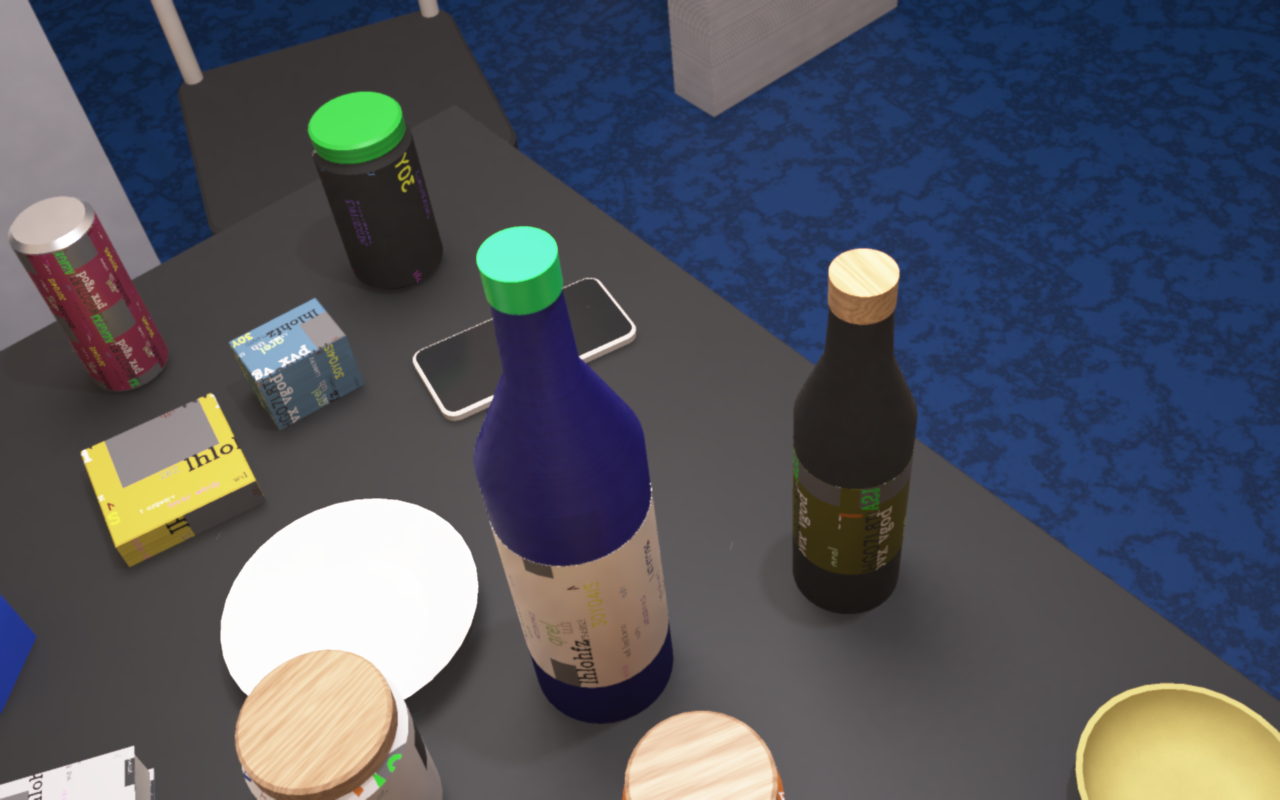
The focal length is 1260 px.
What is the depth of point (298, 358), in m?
0.800
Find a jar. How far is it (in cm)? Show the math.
Position in the image: (376, 189)
Edge pixels: (345, 95), (409, 285)
Apparent span = sqrt((409 - 345)**2 + (285 - 95)**2) = 200 px
Actual span ~ 13.7 cm
Depth = focal length * actual span / apparent span = 1260 * 13.7 / 200 = 86.3 cm
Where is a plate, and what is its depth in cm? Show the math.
Position in the image: (354, 593)
Edge pixels: (229, 595), (476, 600)
Apparent span = sqrt((476 - 229)**2 + (600 - 595)**2) = 247 px
Actual span ~ 14.4 cm
Depth = focal length * actual span / apparent span = 1260 * 14.4 / 247 = 73.5 cm
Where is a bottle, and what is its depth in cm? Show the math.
Position in the image: (569, 498)
Edge pixels: (483, 499), (645, 450)
Apparent span = sqrt((645 - 483)**2 + (499 - 450)**2) = 169 px
Actual span ~ 7.3 cm
Depth = focal length * actual span / apparent span = 1260 * 7.3 / 169 = 54.4 cm
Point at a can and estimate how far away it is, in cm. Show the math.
Position in the image: (89, 292)
Edge pixels: (37, 203), (145, 383)
Apparent span = sqrt((145 - 37)**2 + (383 - 203)**2) = 210 px
Actual span ~ 13.7 cm
Depth = focal length * actual span / apparent span = 1260 * 13.7 / 210 = 82.2 cm
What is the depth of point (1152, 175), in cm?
229.2
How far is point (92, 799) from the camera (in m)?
0.635
